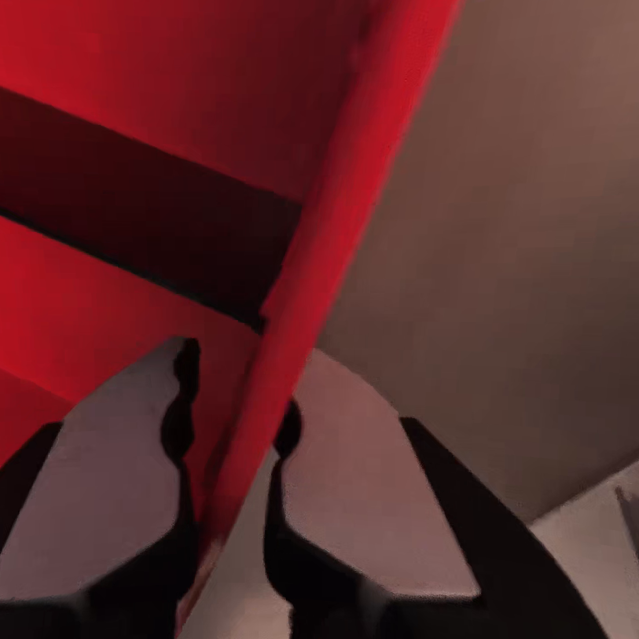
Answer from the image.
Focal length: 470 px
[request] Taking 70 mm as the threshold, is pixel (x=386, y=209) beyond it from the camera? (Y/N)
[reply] Y.
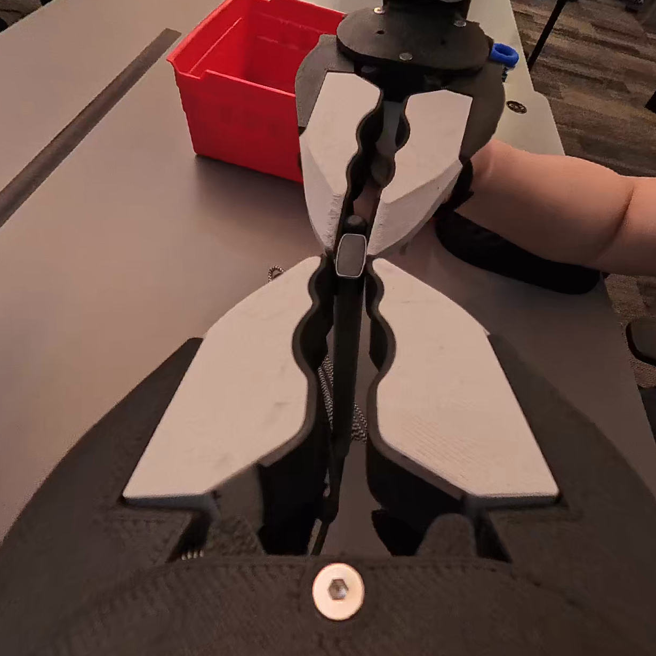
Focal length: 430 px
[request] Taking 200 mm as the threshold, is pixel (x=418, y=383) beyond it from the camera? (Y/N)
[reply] N.
